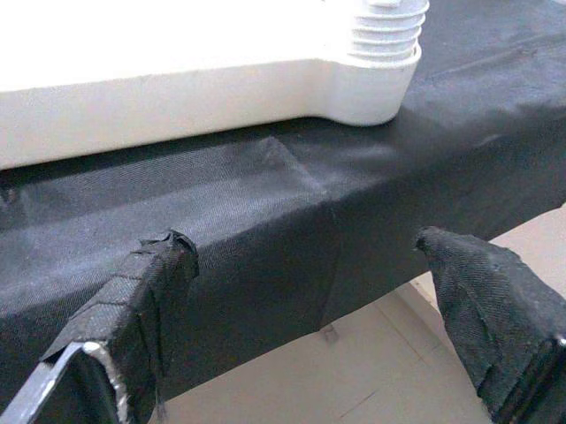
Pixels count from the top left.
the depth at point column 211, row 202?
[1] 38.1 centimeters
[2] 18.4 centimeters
[2] 18.4 centimeters

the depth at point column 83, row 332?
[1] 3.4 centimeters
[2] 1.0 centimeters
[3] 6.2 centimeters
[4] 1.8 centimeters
[3] 6.2 centimeters

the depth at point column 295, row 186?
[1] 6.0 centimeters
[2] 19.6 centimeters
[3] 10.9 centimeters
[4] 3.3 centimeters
[2] 19.6 centimeters

